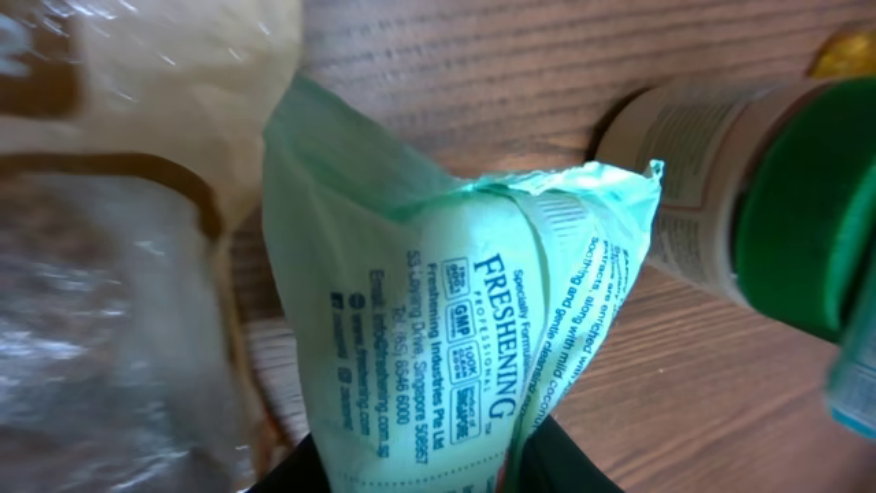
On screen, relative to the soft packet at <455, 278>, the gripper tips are lower.
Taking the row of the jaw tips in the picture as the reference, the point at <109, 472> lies below it.
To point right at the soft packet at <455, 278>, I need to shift 0 in to the right and 2 in up.
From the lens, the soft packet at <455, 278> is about 2 in away.
